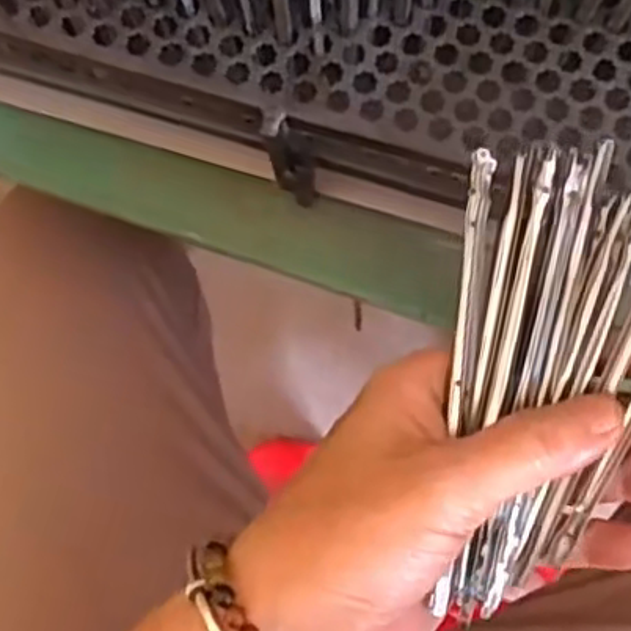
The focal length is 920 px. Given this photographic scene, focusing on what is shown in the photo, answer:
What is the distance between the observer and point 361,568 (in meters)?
0.238

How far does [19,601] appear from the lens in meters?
0.435

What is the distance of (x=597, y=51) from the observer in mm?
303

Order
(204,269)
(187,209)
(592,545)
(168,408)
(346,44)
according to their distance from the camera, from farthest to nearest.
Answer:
1. (204,269)
2. (168,408)
3. (187,209)
4. (346,44)
5. (592,545)

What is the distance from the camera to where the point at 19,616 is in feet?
1.425

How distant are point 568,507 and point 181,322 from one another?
0.298 m

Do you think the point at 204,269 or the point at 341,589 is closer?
the point at 341,589

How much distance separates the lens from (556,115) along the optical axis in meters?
0.299

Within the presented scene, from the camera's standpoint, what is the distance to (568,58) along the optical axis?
30.1 cm

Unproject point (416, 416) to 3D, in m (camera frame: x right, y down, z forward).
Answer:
(0.029, 0.029, 0.264)

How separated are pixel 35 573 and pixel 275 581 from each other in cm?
23.1

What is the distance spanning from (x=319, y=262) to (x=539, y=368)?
0.144 meters

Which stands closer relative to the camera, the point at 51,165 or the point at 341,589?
the point at 341,589

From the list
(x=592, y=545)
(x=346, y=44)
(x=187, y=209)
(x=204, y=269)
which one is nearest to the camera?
(x=592, y=545)

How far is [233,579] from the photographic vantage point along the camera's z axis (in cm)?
24.6

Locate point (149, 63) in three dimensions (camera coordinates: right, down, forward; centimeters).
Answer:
(-5.6, -8.6, 31.6)

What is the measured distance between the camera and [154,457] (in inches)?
17.54

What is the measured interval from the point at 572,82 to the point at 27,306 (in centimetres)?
31.5

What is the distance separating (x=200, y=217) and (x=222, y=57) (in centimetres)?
9.4

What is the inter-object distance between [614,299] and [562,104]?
0.073m

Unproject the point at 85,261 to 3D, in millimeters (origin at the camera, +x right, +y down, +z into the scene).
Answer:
(-124, -30, 509)

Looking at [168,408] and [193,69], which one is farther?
[168,408]

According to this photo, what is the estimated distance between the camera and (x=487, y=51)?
0.305 meters
